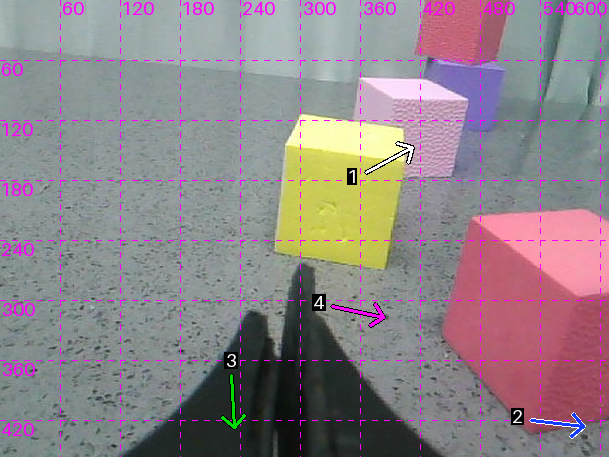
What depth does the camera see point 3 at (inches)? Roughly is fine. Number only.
3

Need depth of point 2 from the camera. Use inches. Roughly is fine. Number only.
9

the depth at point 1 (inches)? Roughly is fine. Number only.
18

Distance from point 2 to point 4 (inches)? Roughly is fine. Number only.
4

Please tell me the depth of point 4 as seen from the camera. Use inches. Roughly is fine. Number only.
11

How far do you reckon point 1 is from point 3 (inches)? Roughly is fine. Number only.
15

